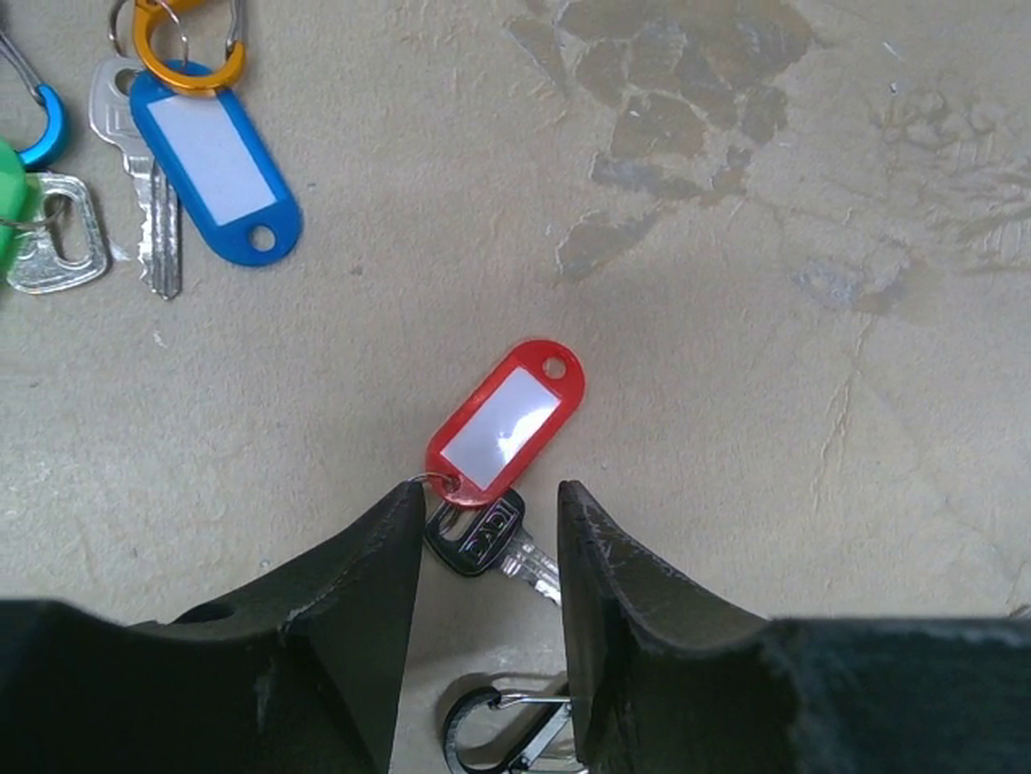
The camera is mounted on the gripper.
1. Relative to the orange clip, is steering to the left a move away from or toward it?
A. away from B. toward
B. toward
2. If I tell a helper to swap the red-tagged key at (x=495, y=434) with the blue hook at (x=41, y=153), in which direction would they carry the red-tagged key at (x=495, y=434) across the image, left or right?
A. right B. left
B. left
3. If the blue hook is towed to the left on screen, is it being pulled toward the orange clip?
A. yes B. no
B. no
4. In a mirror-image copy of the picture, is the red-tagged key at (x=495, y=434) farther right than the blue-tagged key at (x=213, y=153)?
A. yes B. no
B. no
